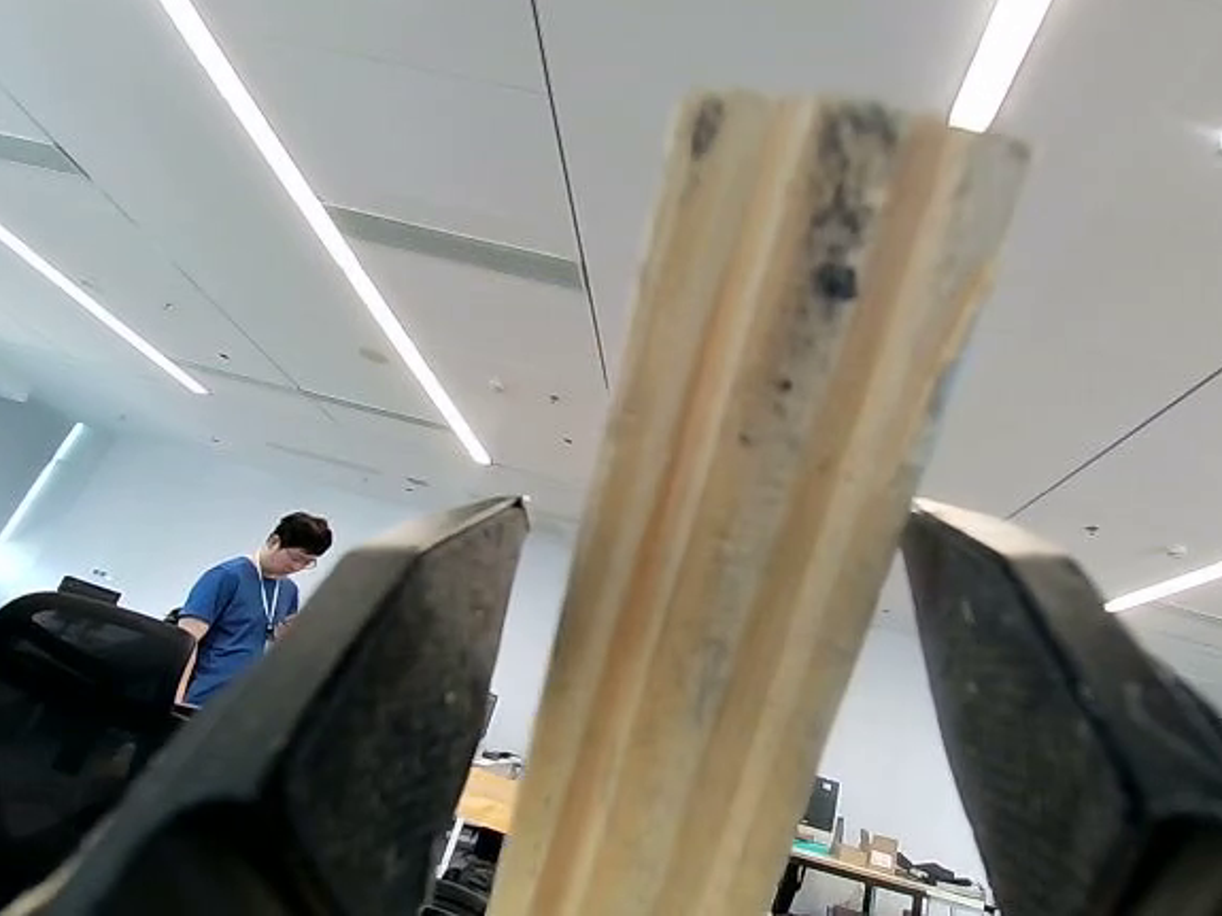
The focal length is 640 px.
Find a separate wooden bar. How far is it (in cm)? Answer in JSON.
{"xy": [823, 256], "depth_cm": 7.5}
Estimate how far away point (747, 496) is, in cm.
8.1
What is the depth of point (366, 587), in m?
0.066
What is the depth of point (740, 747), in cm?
8.7
